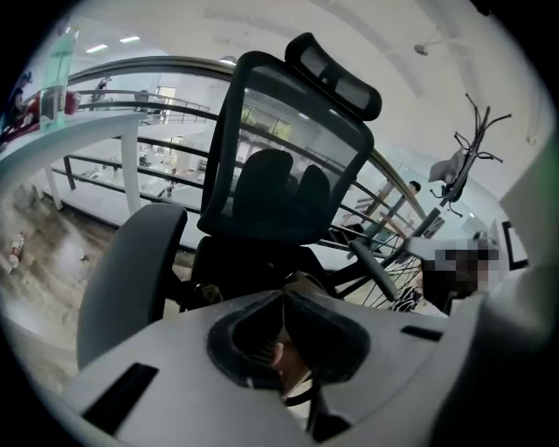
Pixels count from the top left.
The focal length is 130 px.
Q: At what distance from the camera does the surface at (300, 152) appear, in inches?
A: around 13.8 inches
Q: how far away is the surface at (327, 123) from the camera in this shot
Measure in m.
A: around 0.330 meters
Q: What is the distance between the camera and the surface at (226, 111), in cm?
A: around 24.3 centimeters
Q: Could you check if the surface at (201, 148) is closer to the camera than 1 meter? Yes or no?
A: yes
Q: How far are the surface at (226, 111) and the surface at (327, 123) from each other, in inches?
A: around 11.3 inches
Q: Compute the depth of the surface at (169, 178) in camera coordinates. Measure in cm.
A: around 57.2 centimeters
